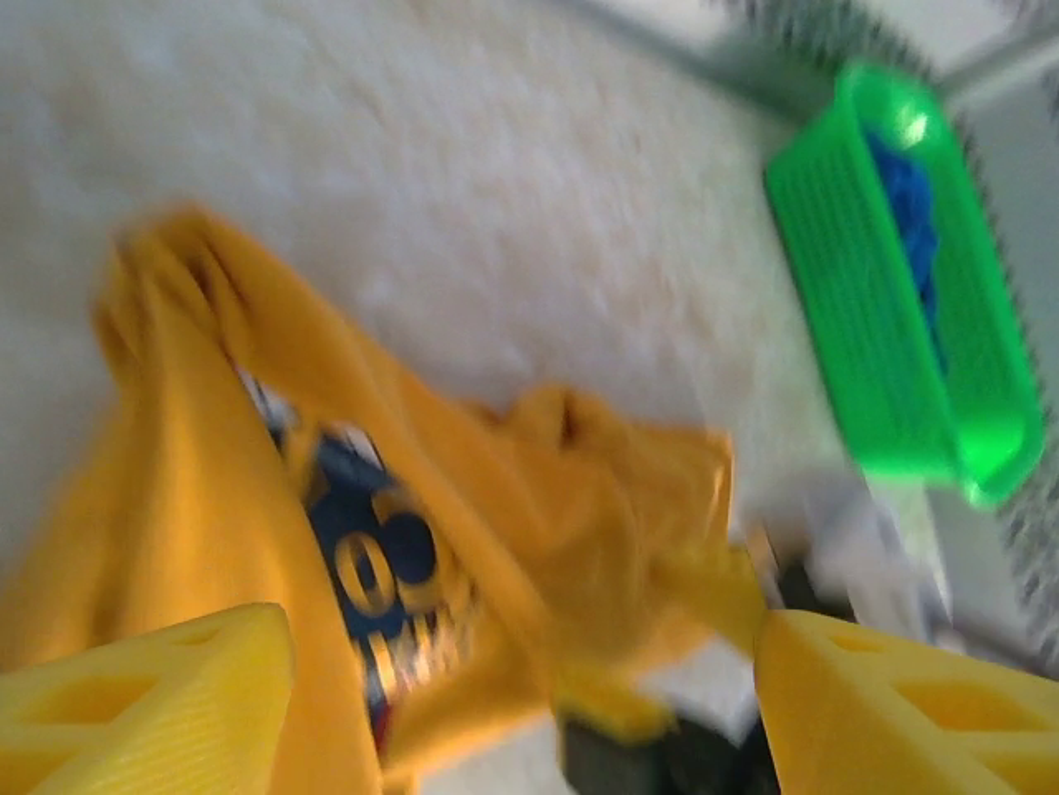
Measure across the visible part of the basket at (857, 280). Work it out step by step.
Real size ≈ 33.4 cm
Edge pixels: (839, 79), (962, 488)
Size in the image = √((962 - 839)² + (488 - 79)²) = 427 px
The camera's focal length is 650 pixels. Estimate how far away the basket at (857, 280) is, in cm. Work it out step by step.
Depth = focal length · real size / size in the image = 650 · 33.4 / 427 = 50.8 cm
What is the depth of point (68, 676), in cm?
7.1
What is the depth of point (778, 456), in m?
0.510
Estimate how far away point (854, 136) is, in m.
0.494
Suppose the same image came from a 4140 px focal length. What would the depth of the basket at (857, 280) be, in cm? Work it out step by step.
Depth = focal length · real size / size in the image = 4140 · 33.4 / 427 = 323.8 cm
